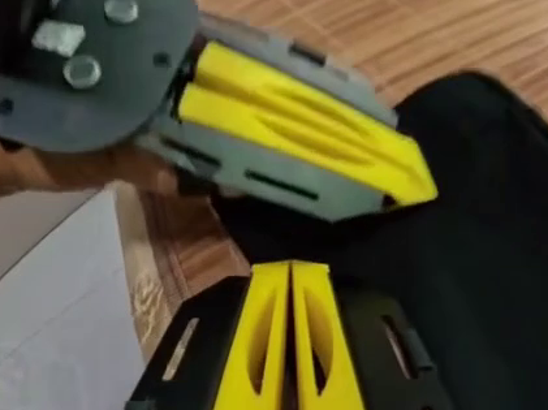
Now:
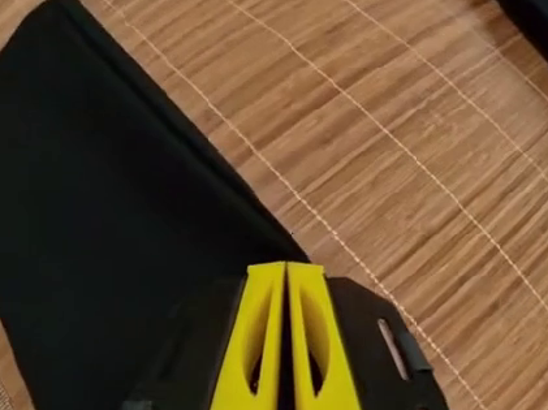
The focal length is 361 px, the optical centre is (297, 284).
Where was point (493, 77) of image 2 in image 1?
out of view
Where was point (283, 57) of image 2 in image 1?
out of view
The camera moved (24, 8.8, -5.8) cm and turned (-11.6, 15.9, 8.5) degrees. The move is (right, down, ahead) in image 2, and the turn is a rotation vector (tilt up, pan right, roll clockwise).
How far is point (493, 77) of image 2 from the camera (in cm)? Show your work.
Same point in image 1: out of view, so can't triangulate
Estimated depth: about 20.6 cm
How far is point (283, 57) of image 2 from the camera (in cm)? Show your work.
Same point in image 1: out of view, so can't triangulate
Estimated depth: about 21.6 cm
